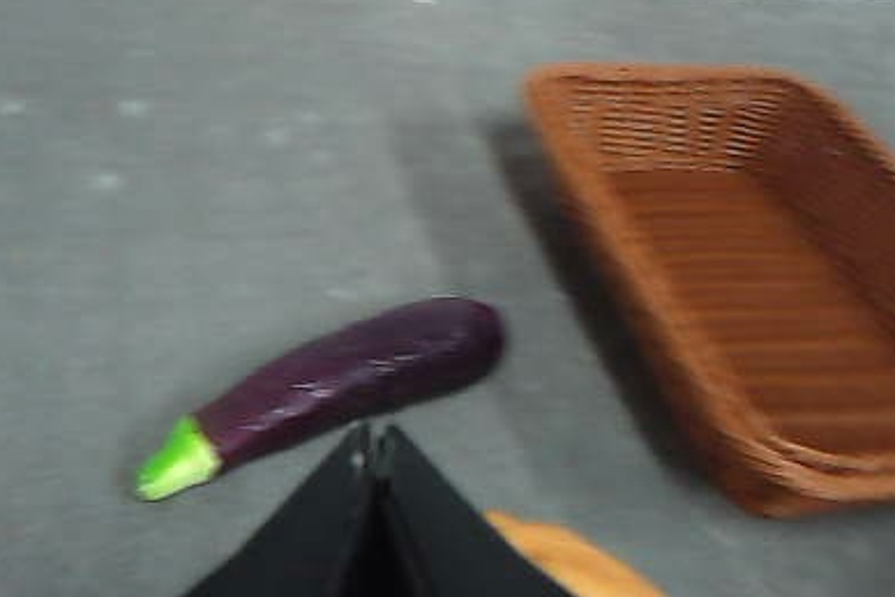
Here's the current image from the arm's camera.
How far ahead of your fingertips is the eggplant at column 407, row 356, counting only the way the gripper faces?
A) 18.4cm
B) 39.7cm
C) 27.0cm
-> C
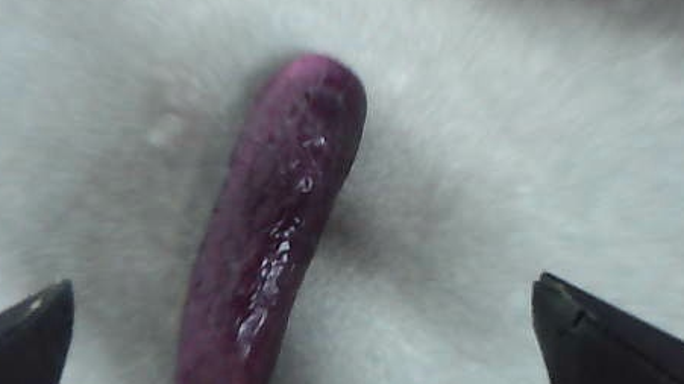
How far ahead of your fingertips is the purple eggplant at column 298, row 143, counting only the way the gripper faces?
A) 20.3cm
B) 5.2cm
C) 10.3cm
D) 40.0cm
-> C
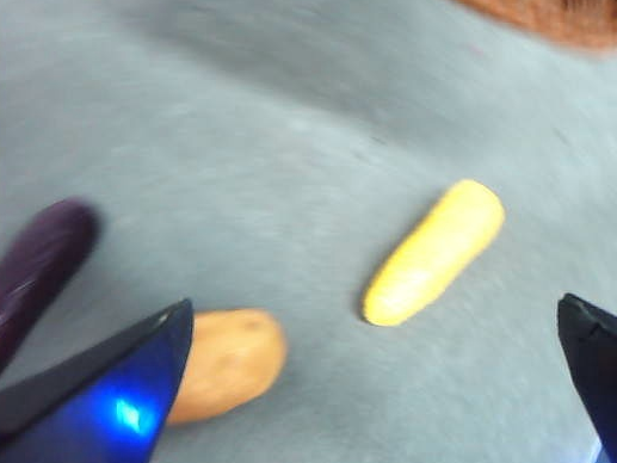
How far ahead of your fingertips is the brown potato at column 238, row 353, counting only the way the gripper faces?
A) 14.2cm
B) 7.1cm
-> A
